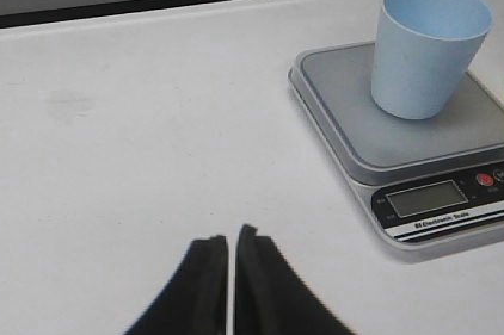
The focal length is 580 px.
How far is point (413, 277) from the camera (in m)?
0.392
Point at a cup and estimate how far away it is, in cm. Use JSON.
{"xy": [435, 24], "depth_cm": 44.3}
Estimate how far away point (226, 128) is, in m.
0.489
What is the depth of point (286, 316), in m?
0.087
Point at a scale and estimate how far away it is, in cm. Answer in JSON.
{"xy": [450, 175], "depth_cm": 43.0}
